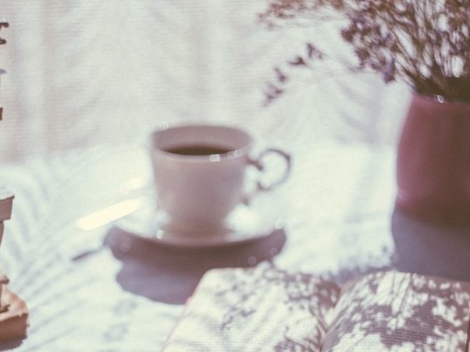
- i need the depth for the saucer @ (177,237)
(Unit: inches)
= 38.9
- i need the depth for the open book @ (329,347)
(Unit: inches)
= 32.1
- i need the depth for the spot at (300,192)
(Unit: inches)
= 43.3
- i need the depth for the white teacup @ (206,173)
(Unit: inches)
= 38.5
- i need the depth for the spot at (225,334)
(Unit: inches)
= 32.8
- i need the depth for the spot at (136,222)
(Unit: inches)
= 40.2
